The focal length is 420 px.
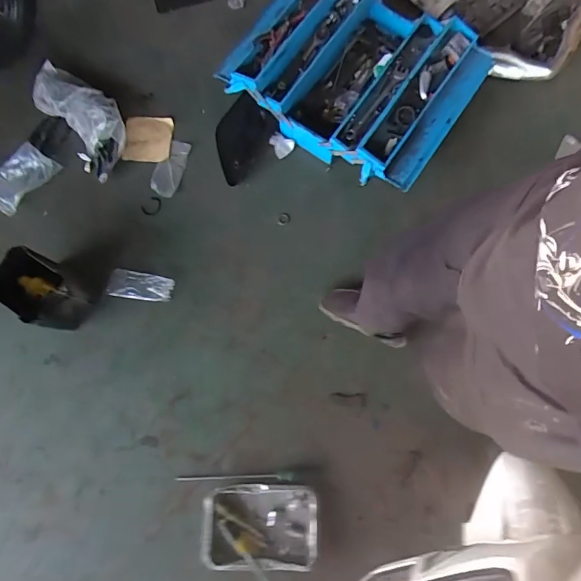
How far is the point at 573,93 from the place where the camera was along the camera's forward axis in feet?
4.241

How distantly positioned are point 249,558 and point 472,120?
1346 millimetres

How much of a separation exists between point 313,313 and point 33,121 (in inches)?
40.54

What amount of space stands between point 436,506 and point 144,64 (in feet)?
5.003

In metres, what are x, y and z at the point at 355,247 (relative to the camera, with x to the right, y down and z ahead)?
(0.199, -0.132, 1.284)

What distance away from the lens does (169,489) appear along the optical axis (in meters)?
1.137

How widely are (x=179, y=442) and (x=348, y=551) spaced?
20.70 inches

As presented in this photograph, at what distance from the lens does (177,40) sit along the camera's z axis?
137.7 cm

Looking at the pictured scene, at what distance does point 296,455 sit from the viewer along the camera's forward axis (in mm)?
1147

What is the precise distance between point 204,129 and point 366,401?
3.096 feet

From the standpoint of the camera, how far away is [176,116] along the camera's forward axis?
1288mm

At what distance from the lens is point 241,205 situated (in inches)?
50.50

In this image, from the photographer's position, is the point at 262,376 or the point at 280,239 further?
the point at 280,239

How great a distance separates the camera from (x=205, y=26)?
1.376 metres

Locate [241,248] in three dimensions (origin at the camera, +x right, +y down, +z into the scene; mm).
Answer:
(-150, -130, 1287)

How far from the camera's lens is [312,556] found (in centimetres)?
106.6

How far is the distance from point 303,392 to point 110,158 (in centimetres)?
87.7

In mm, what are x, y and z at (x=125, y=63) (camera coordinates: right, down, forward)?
(-501, -690, 1267)

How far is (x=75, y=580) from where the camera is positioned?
109.0 centimetres

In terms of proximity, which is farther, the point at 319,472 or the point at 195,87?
the point at 195,87

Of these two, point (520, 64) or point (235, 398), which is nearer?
point (235, 398)
